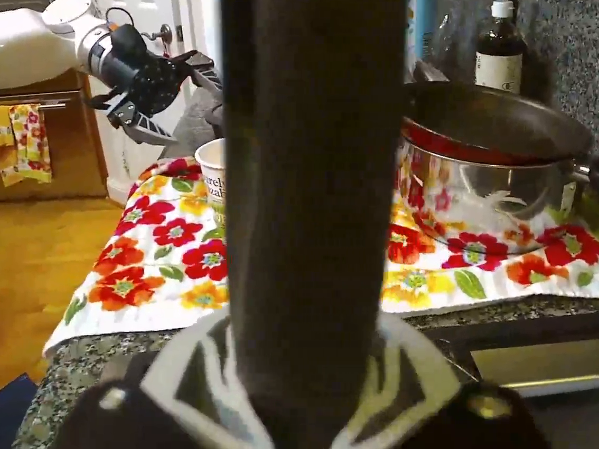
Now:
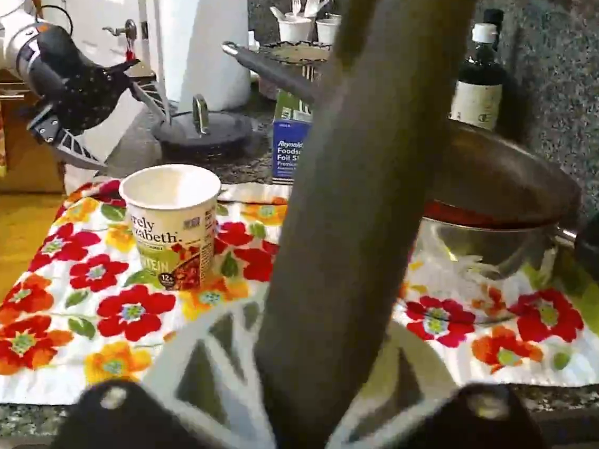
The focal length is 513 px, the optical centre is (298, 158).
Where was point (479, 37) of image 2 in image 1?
[498, 13]
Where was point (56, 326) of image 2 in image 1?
[150, 273]
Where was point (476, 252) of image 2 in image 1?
[504, 188]
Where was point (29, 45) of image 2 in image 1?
[99, 43]
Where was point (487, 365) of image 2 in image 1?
[520, 284]
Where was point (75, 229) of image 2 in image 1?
[151, 200]
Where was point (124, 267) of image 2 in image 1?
[199, 226]
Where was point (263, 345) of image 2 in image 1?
on the gripper
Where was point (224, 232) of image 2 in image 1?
hidden
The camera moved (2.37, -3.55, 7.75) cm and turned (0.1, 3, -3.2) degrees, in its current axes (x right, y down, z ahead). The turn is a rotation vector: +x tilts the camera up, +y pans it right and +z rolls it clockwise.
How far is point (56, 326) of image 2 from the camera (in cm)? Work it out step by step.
In image 1: (150, 273)
Lens distortion: too large to triangulate
Depth by eye ≈ 41.4 cm
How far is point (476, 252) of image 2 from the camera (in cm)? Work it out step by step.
In image 1: (504, 188)
Lens distortion: small
Corrected for the turn = (504, 188) rotated by (-0.1, -3, 3.2) degrees = (471, 199)
Parallax in y = 199 − 252 = -53 px
Pixels from centre = 199 − 158 = 41 px
Depth = (focal length × move down − pixels from centre × move ahead) / parallax = (513 × (-3.55) − 41 × 7.75) / (-53) = (-1821.15 − 317.75) / (-53) = -2138.9 / (-53) = 40.4 cm
